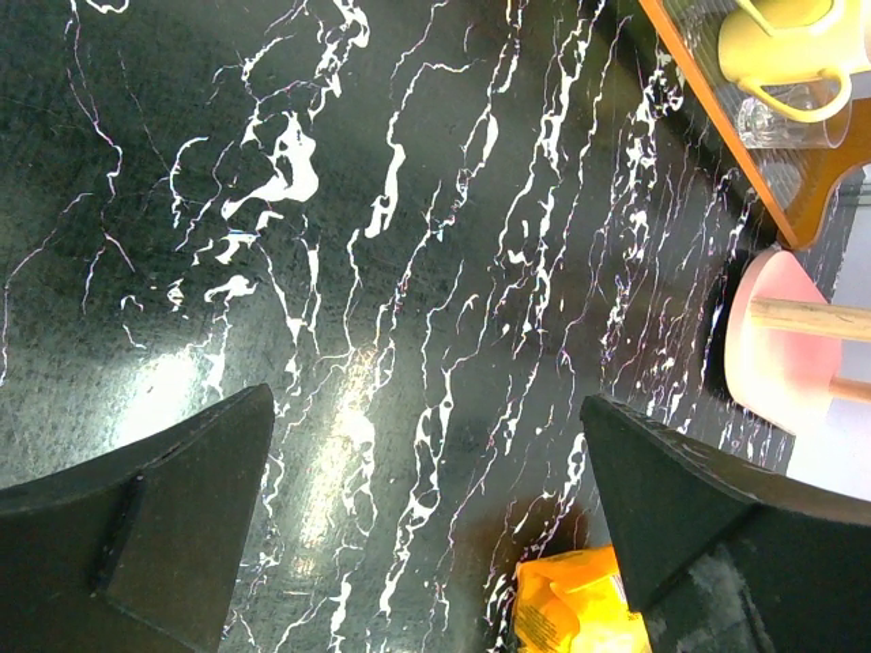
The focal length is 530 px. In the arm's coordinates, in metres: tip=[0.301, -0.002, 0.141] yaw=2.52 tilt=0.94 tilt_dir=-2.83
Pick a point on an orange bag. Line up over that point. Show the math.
Orange bag: at (569, 606)
Where the gripper would land: (256, 337)
Offset right in the image ≈ 0.188 m
Offset up in the image ≈ -0.197 m
Image right, in the arm's axes = (cos(yaw), sin(yaw)) = (cos(2.52), sin(2.52)) = (-0.813, 0.582)
Image up, in the arm's axes = (-sin(yaw), cos(yaw)) = (-0.582, -0.813)
Move = offset right × image right + offset up × image up = 0.188 × (-0.813, 0.582) + (-0.197) × (-0.582, -0.813) = (-0.038, 0.270) m
Target = tip + move = (0.301, -0.002) + (-0.038, 0.270) = (0.263, 0.268) m
Length of the move = √((-0.038)² + 0.270²) = 0.273 m
Lined up already (within 0.02 m)? 0.273 ≥ 0.02, so no
